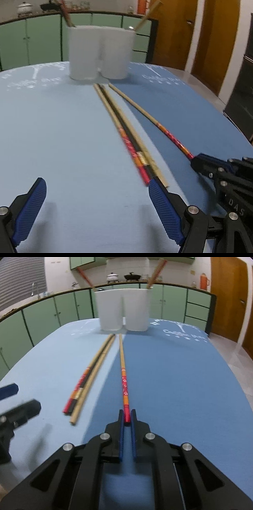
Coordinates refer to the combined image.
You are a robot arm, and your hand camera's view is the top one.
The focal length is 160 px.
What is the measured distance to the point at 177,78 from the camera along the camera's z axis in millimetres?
459

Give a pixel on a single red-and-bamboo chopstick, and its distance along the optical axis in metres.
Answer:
(150, 119), 0.245 metres

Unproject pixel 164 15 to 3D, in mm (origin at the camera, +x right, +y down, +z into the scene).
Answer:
(724, -1812, 2043)

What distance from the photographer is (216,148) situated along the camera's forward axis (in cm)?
22.6

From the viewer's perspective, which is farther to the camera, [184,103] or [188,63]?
[188,63]

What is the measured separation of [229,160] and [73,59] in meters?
0.330

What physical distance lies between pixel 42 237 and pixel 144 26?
83.24 inches

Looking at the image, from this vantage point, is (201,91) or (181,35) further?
(181,35)

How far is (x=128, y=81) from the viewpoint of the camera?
35.5 cm

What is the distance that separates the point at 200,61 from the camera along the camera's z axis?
247.2 centimetres

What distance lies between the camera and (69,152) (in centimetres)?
16.7

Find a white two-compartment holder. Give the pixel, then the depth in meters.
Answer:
(101, 52), 0.314 meters

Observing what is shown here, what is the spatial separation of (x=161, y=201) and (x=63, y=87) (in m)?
0.279

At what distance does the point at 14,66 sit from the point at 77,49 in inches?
81.16

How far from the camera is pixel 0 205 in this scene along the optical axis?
9.6 centimetres

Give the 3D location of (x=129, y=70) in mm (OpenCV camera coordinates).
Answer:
(14, -162, 430)

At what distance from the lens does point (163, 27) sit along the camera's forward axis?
2179 millimetres

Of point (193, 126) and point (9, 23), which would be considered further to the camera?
point (9, 23)

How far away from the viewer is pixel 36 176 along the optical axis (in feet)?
0.434
